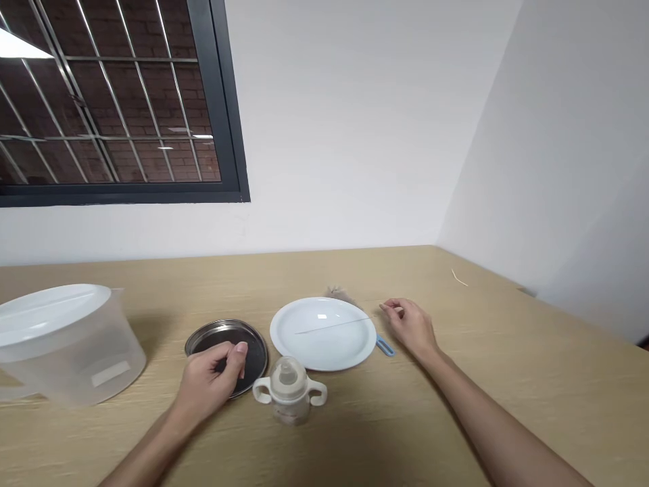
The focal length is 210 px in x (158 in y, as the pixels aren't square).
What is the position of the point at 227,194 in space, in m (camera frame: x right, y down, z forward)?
(-0.368, -0.248, 0.753)

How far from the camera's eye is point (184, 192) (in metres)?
0.73

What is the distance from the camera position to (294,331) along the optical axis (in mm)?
428

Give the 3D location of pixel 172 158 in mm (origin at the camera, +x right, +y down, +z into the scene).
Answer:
(-1060, -784, 1335)

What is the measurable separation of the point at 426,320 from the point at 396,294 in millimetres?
228

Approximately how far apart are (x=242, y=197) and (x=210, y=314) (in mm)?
534

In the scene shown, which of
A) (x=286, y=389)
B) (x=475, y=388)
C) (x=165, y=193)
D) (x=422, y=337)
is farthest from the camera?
(x=165, y=193)

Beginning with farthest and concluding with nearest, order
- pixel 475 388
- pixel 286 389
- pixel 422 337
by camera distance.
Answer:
pixel 422 337 → pixel 475 388 → pixel 286 389

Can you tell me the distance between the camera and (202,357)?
25.0 centimetres

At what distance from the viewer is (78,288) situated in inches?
10.22

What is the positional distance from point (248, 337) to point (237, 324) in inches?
2.68

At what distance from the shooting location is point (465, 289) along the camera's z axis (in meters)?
0.69

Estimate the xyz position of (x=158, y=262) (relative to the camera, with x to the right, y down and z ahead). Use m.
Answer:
(-0.517, 0.076, 0.595)

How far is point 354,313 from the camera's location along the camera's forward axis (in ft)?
1.46

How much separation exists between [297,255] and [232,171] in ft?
1.52

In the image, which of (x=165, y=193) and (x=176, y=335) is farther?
(x=165, y=193)

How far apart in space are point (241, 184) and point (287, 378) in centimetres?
74.7

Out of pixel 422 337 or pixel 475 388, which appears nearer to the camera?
pixel 475 388

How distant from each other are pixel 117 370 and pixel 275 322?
0.30 m

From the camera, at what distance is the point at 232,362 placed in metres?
0.26

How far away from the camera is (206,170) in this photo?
131.3 cm

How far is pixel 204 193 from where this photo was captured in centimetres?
74.5
